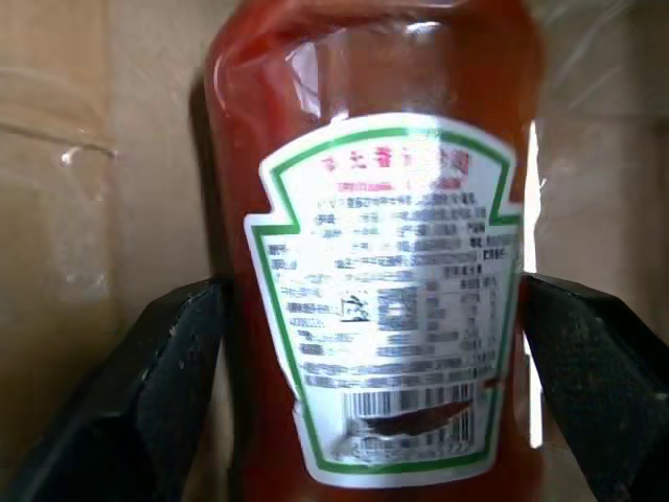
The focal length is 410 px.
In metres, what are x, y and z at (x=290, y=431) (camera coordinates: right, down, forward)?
(-0.008, 0.037, 0.084)

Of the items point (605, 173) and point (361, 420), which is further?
point (605, 173)

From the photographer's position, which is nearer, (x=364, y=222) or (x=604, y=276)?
(x=364, y=222)

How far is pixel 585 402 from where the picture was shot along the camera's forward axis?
73 mm

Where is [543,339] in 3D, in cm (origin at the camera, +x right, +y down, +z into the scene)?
(4.4, 1.9, 8.5)

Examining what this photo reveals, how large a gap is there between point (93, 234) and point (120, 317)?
0.020 m

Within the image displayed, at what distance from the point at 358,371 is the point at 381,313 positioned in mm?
12

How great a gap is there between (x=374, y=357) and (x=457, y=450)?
26 millimetres

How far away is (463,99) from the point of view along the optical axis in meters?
0.075

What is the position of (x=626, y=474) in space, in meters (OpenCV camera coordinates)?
(0.047, 0.035, 0.065)

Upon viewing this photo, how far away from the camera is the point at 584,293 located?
0.077m

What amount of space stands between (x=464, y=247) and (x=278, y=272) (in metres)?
0.035

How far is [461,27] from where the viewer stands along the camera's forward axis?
0.244ft

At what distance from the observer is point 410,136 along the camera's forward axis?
0.238 ft

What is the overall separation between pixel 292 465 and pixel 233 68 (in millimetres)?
80

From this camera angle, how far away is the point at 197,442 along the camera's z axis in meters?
0.076

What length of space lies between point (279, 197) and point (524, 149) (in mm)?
50

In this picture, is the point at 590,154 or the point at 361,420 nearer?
the point at 361,420

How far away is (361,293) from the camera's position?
75mm

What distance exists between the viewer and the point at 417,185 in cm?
7.3

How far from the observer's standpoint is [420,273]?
75 mm
